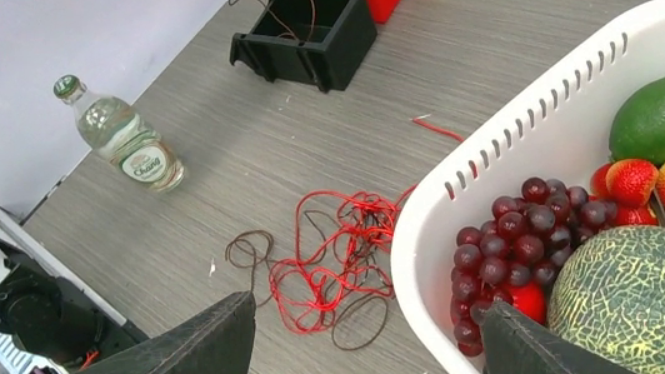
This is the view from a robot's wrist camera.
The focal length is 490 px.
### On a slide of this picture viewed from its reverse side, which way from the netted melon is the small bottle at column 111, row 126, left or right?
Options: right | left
right

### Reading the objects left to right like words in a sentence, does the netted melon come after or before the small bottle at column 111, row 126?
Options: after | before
after

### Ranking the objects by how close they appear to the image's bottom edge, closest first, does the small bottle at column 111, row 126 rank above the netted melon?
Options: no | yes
no

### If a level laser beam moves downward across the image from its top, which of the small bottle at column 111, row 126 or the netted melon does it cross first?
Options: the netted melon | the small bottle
the small bottle

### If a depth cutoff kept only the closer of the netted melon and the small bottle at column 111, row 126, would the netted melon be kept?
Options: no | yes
yes

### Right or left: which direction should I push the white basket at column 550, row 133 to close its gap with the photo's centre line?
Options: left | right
left

